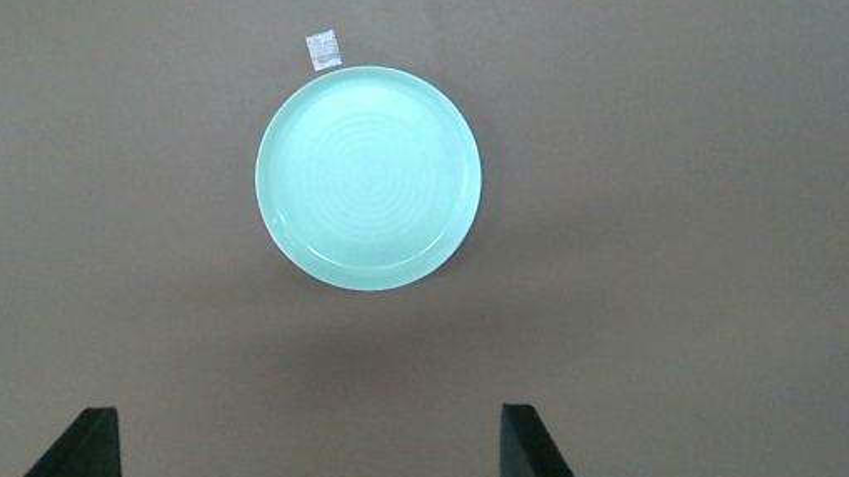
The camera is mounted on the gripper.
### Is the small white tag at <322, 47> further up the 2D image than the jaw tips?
Yes.

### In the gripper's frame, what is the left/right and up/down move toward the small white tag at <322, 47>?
You'd move 1.3 centimetres left and 13.5 centimetres up.

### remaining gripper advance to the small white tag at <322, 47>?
It's 38.3 centimetres.

